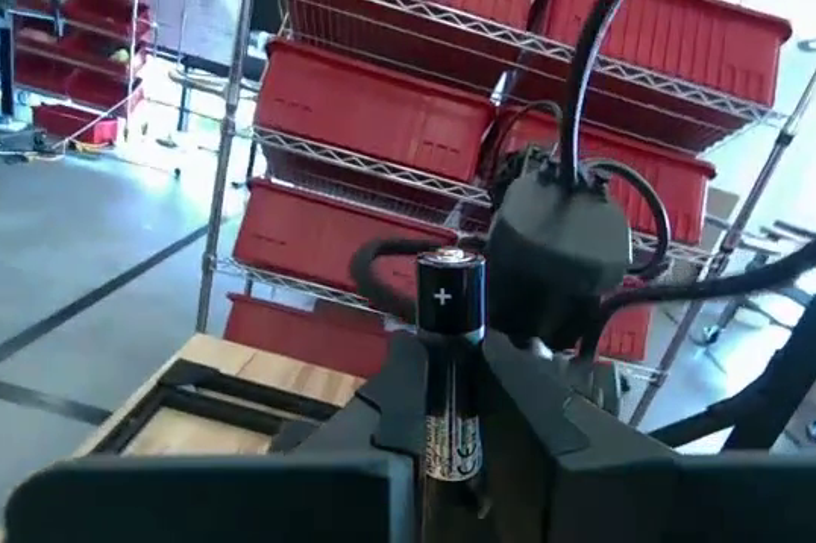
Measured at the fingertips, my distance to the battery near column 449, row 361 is 1.0 cm.
